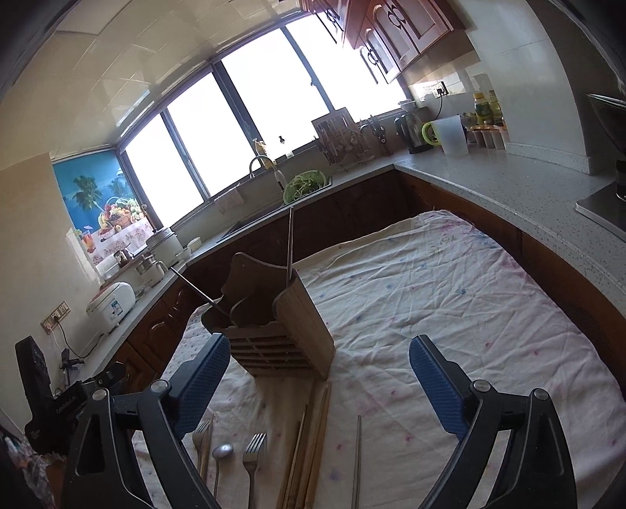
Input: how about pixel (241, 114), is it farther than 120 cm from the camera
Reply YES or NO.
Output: YES.
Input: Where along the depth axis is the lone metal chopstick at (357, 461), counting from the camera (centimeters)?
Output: 18.4 cm.
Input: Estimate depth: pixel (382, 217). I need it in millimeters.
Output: 1260 mm.
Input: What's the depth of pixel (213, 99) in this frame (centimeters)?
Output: 156.7 cm.
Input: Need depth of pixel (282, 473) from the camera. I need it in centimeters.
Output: 19.8 cm.
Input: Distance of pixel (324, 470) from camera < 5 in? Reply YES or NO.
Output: NO.
